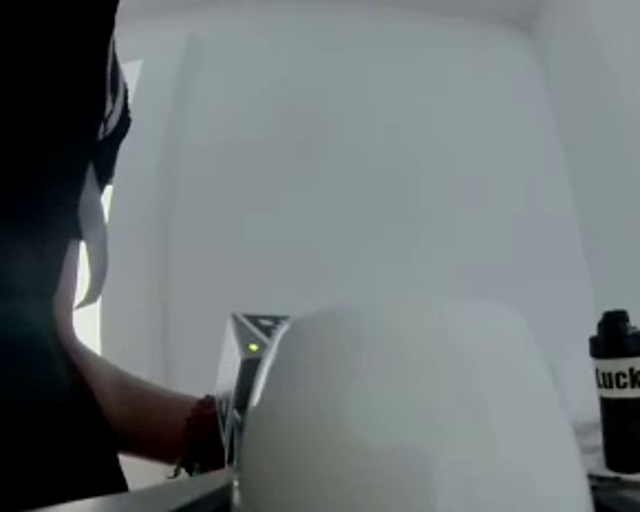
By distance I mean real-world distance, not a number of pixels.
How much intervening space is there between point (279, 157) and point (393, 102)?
29.7 centimetres

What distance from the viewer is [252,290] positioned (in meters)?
0.65

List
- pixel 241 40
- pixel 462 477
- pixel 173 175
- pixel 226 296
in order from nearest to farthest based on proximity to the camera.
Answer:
pixel 462 477 → pixel 226 296 → pixel 173 175 → pixel 241 40

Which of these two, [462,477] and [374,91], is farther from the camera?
[374,91]

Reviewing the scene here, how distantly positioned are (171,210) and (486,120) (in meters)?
0.74

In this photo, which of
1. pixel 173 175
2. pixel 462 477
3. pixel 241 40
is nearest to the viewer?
pixel 462 477

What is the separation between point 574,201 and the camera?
0.66 m

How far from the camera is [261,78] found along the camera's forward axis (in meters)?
0.80

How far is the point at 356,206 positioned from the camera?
69.0 centimetres

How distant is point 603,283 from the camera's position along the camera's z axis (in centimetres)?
56.2

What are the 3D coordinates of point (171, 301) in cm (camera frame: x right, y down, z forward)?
(-29.5, 8.1, 66.1)

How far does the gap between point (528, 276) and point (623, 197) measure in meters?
0.27

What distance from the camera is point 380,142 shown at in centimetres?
72.9

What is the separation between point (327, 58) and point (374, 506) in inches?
36.46

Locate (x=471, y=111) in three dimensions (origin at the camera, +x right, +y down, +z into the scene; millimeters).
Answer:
(350, -371, 745)

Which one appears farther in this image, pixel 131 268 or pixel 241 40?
pixel 241 40

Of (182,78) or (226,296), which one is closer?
(226,296)

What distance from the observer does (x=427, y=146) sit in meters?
0.72

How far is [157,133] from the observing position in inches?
30.33

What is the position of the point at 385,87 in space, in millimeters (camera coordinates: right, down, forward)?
(138, -412, 772)

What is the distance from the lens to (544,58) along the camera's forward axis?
30.18 inches

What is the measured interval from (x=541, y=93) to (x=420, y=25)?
1.272 feet

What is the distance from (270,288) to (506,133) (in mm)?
660
